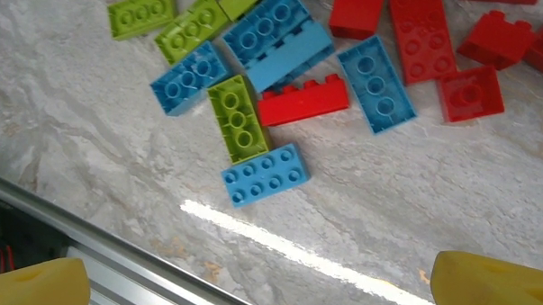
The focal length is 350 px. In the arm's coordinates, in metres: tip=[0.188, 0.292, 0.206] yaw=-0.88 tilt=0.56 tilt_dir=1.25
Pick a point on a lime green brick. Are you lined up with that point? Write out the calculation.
Lime green brick: pixel (248, 140)
Spot straight below the gripper: (336, 188)
Offset right in the image ~ -0.066 m
Offset up in the image ~ 0.039 m
Image right, in the arm's axes = (cos(yaw), sin(yaw)) = (cos(-0.88), sin(-0.88)) = (0.637, -0.771)
Image up, in the arm's axes = (-sin(yaw), cos(yaw)) = (0.771, 0.637)
Move = offset right * image right + offset up * image up = -0.066 * (0.637, -0.771) + 0.039 * (0.771, 0.637) = (-0.012, 0.076) m
Target = tip + move = (0.188, 0.292) + (-0.012, 0.076) = (0.176, 0.368) m
Length of the move = sqrt((-0.012)**2 + 0.076**2) = 0.077 m
Lined up (within 0.02 m)? 0.077 >= 0.02, so no
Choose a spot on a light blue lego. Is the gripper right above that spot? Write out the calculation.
Light blue lego: pixel (384, 100)
Spot straight below the gripper: (336, 188)
Offset right in the image ~ 0.036 m
Offset up in the image ~ 0.065 m
Image right, in the arm's axes = (cos(yaw), sin(yaw)) = (cos(-0.88), sin(-0.88)) = (0.637, -0.771)
Image up, in the arm's axes = (-sin(yaw), cos(yaw)) = (0.771, 0.637)
Move = offset right * image right + offset up * image up = 0.036 * (0.637, -0.771) + 0.065 * (0.771, 0.637) = (0.073, 0.014) m
Target = tip + move = (0.188, 0.292) + (0.073, 0.014) = (0.261, 0.306) m
Length of the move = sqrt(0.073**2 + 0.014**2) = 0.074 m
Lined up (within 0.02 m)? 0.074 >= 0.02, so no
